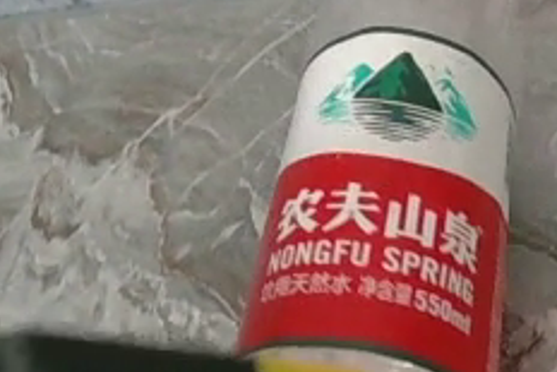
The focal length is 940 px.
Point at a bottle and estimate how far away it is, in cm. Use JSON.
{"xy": [382, 258], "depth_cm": 20.2}
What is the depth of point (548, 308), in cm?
25.4
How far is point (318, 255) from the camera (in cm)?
20.5
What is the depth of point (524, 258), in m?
0.265
